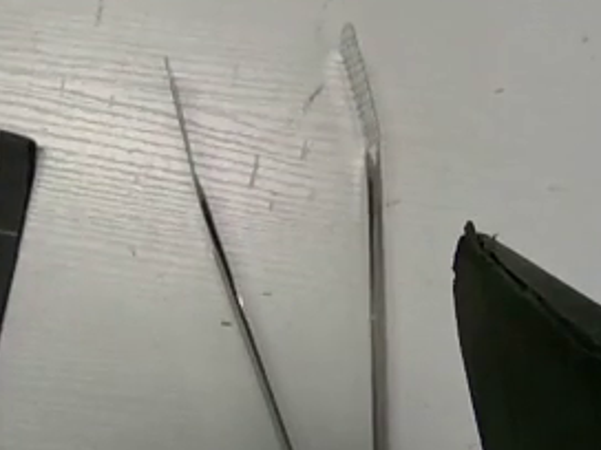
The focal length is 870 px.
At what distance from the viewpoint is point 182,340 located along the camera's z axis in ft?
1.264

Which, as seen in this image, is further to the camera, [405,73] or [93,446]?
[405,73]

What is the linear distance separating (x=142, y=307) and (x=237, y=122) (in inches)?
3.69

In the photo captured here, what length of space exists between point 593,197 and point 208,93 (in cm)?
18.5

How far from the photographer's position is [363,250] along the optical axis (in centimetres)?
39.7

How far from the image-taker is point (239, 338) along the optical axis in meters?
0.388

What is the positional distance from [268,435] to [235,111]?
14.5cm

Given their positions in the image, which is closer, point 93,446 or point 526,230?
point 93,446

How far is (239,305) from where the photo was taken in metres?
0.388

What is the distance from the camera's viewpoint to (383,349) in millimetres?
395

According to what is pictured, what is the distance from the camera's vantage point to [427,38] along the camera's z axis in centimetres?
40.6

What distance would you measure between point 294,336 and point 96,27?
0.168 m

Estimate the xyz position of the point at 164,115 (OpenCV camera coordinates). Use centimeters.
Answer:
(-6.2, -5.0, 39.1)

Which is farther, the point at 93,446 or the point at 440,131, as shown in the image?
the point at 440,131

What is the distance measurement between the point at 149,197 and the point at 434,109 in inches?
5.42

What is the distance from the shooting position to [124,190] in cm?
38.7

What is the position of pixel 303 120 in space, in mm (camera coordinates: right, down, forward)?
(1, -49, 398)

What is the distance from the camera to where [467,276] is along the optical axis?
0.479ft

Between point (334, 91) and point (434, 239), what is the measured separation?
3.22 inches

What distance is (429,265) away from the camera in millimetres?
400

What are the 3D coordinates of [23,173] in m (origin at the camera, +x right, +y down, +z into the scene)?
(-0.123, -0.023, 0.378)
